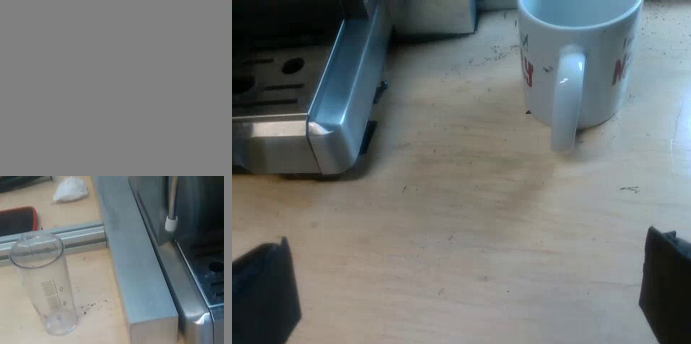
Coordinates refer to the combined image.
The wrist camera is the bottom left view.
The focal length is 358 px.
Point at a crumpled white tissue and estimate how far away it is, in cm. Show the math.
Location: (70, 190)
Endpoints: (55, 191), (86, 185)
Span in the image = sqrt((86 - 55)^2 + (191 - 185)^2) = 32 px
Physical span ≈ 5.2 cm
Distance from the camera = focal length * physical span / span in the image = 358 * 5.2 / 32 = 58.2 cm
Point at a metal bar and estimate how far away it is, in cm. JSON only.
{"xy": [135, 264], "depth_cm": 41.5}
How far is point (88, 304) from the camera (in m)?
0.449
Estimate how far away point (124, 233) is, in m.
0.459
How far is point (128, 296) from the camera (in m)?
0.381
